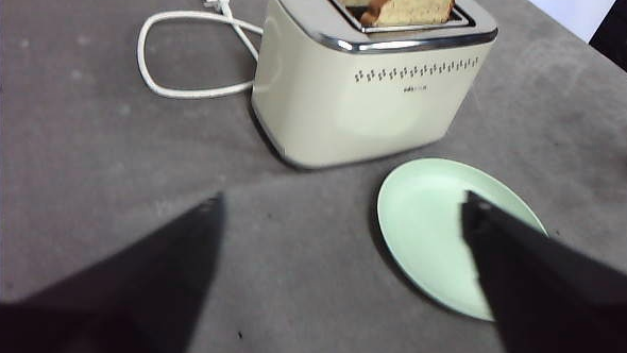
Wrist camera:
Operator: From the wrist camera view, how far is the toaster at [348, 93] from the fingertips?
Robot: Roughly 33.5 cm.
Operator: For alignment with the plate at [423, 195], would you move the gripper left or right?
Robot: Right.
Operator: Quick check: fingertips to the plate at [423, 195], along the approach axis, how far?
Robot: Roughly 37.1 cm.
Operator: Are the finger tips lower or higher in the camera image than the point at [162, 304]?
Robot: Higher.
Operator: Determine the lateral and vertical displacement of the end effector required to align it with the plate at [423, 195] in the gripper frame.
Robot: 9.1 cm right; 21.5 cm down.
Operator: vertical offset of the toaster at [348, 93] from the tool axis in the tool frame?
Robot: 7.6 cm down.
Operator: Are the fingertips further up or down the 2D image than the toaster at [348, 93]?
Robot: Down.
